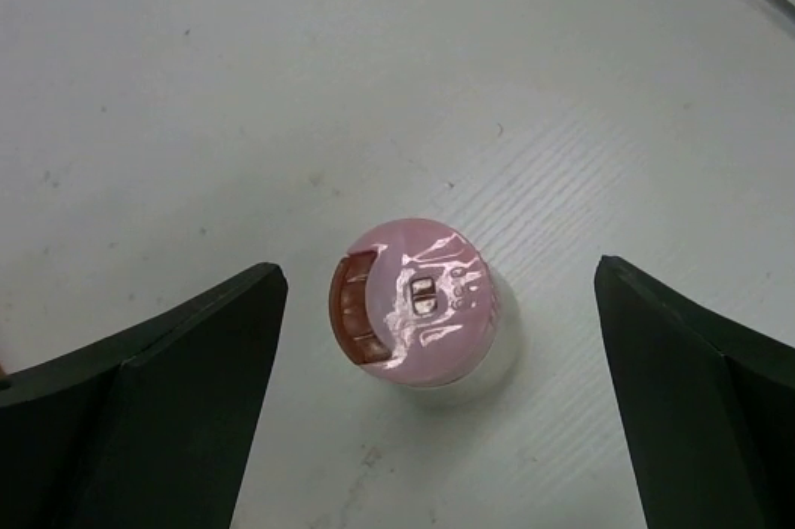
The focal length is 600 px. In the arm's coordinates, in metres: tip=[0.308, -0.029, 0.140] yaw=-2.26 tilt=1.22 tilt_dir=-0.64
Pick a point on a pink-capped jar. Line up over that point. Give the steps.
Pink-capped jar: at (420, 311)
Spot straight below the gripper: (447, 284)
Gap right in the image: about -0.008 m
Gap up in the image: about -0.006 m
Image right, in the arm's axes = (cos(yaw), sin(yaw)) = (cos(-2.26), sin(-2.26)) = (-0.636, -0.772)
Image up, in the arm's axes = (-sin(yaw), cos(yaw)) = (0.772, -0.636)
Move = gap right * image right + gap up * image up = -0.008 * (-0.636, -0.772) + (-0.006) * (0.772, -0.636) = (0.000, 0.010) m
New position = tip + move = (0.308, -0.029) + (0.000, 0.010) = (0.308, -0.019) m
Length of the move = sqrt(0.000^2 + 0.010^2) = 0.010 m
Lined up before moving (within 0.02 m)? 0.010 < 0.02, so yes
